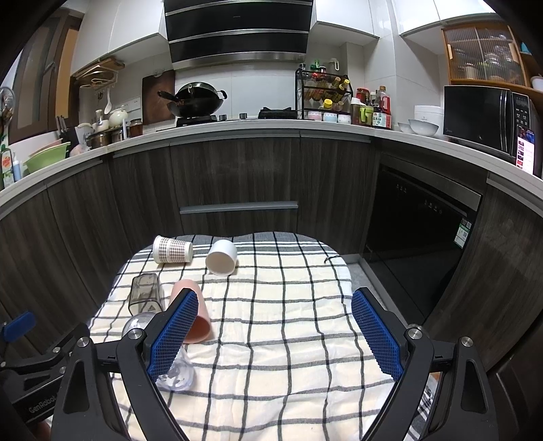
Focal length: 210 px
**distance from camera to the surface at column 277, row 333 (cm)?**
I'd say 33.0 centimetres.

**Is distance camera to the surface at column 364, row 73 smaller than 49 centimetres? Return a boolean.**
false

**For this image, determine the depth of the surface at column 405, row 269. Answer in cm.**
About 76.1 centimetres.

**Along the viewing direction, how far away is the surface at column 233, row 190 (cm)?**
I'd say 95.5 centimetres.

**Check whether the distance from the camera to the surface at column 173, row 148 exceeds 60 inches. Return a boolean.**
false

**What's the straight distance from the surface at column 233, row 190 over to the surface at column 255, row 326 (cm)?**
Approximately 72.9 centimetres.

